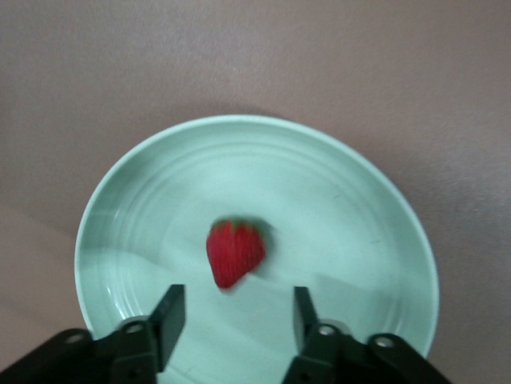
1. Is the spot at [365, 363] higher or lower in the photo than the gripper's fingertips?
lower
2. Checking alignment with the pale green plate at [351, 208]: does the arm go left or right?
right
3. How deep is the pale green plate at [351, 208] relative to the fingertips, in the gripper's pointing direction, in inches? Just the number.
0.3
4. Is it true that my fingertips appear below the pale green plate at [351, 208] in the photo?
yes
